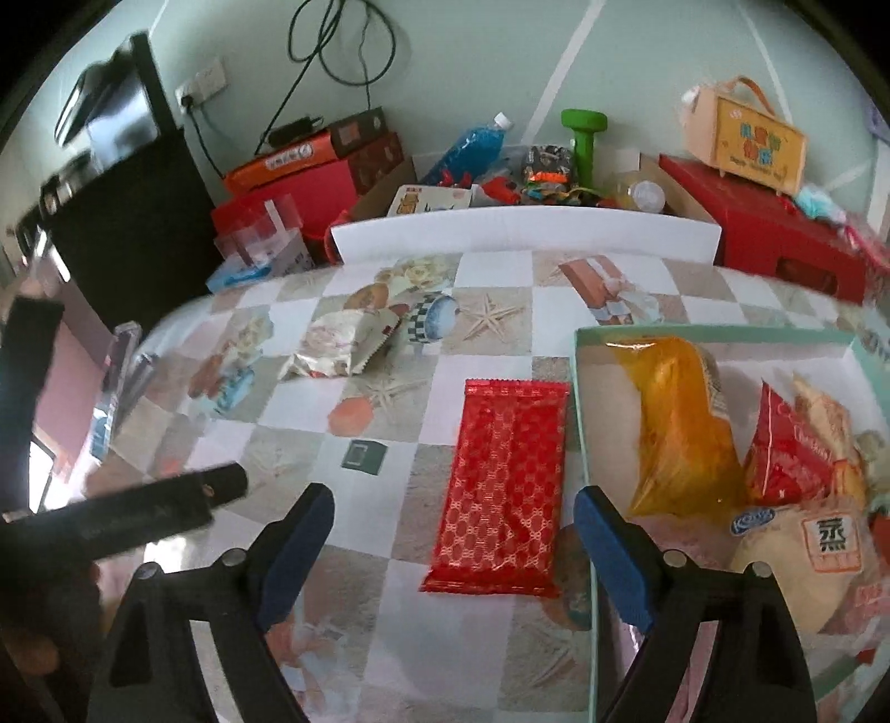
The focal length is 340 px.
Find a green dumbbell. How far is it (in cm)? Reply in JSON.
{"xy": [584, 133], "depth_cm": 37.9}
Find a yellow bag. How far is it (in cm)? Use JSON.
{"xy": [681, 431], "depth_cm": 12.1}
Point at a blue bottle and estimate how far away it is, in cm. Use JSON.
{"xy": [467, 145], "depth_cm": 41.5}
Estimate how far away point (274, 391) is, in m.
0.23
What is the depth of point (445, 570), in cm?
13.6
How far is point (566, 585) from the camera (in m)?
0.13
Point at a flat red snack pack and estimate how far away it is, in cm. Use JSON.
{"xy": [503, 490], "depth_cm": 15.4}
